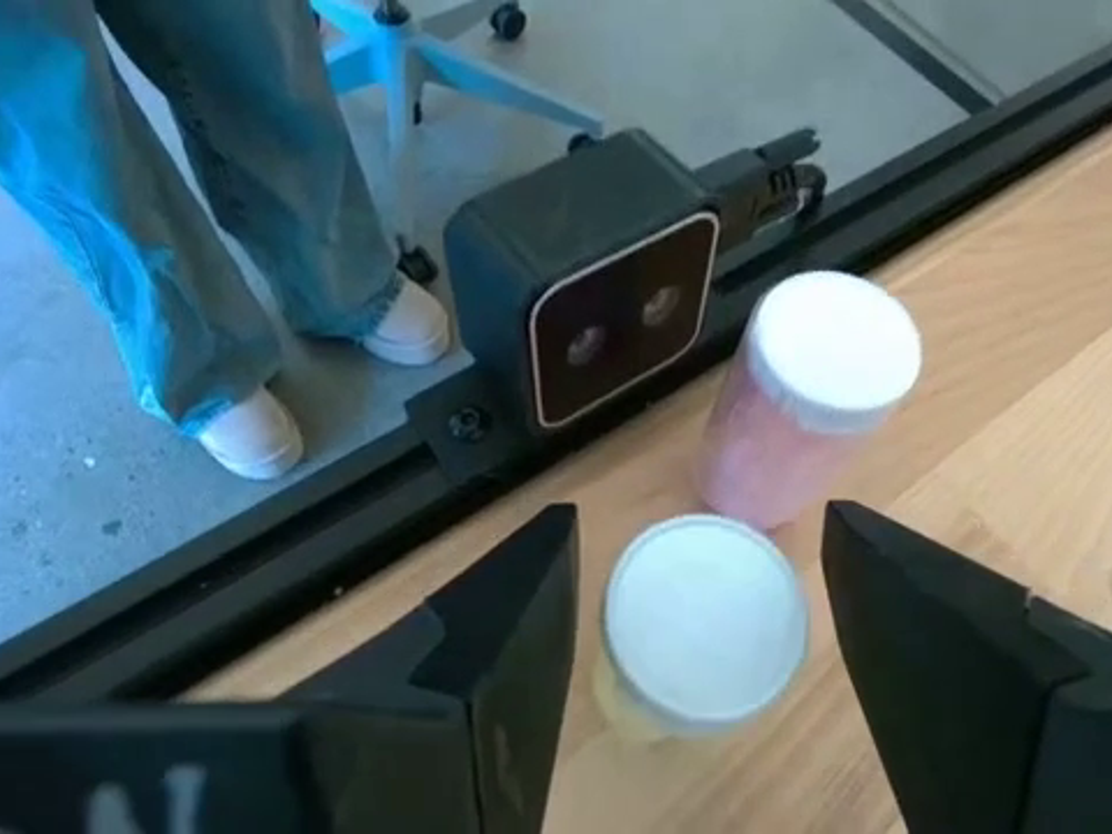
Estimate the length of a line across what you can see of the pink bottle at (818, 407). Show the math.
Physical size ~ 2.5 cm
Endpoints: (731, 368), (872, 432)
Apparent size = sqrt((872 - 731)**2 + (432 - 368)**2) = 155 px
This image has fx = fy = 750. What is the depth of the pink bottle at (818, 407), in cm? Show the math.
Depth = focal length * physical size / apparent size = 750 * 2.5 / 155 = 12.1 cm
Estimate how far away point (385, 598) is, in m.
0.15
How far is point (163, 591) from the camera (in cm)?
14.4
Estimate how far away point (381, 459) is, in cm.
16.3
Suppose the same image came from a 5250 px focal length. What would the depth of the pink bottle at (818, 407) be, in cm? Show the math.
Depth = focal length * physical size / apparent size = 5250 * 2.5 / 155 = 84.7 cm
